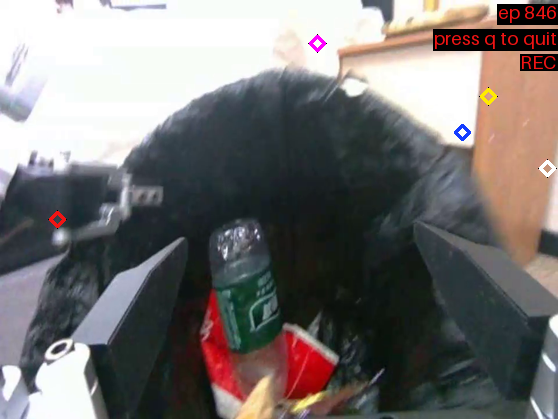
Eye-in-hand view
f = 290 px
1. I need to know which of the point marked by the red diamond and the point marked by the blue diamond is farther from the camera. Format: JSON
{"answer": "point marked by the blue diamond"}
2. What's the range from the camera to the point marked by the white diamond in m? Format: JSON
{"answer_m": 0.684}
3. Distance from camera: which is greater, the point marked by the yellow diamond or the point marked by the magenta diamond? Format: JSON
{"answer": "point marked by the magenta diamond"}
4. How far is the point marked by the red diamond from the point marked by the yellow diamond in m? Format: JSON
{"answer_m": 0.648}
